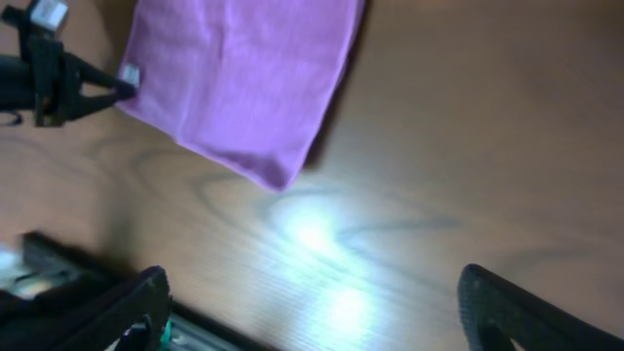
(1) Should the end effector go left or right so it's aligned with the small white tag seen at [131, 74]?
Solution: Left, as far as I can tell.
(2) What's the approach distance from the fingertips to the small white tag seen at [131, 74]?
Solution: 0.347 m ahead.
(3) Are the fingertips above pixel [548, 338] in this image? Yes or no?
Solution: Yes.
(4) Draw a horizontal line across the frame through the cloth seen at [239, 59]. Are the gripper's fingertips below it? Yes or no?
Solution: Yes.
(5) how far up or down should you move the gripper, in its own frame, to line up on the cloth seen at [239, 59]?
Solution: You'd move 0.042 m up.
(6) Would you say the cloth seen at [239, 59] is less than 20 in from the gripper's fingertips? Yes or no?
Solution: yes
